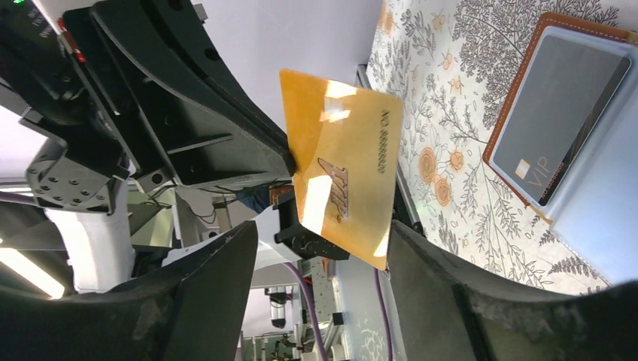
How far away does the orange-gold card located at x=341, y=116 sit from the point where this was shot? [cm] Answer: 11.6 cm
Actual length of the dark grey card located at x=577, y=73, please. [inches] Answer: 3.3 in
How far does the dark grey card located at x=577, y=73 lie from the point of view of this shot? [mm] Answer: 167 mm
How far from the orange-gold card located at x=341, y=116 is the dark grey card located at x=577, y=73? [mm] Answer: 139 mm
